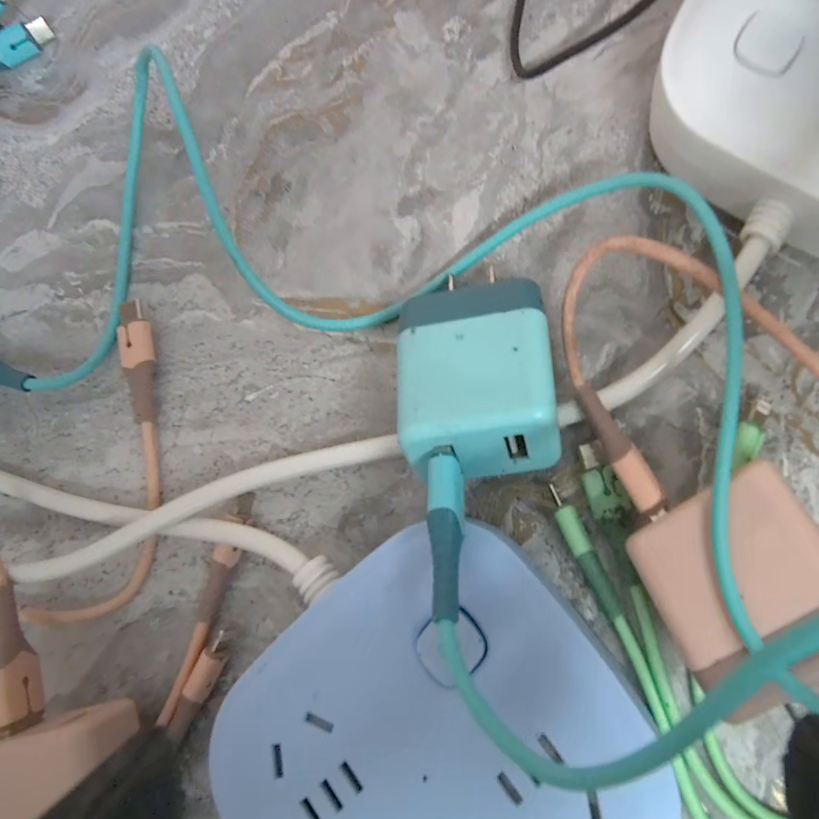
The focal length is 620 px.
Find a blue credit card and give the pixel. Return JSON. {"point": null}
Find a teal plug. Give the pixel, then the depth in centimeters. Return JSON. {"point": [474, 379], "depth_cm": 15.6}
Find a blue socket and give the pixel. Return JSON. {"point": [358, 694]}
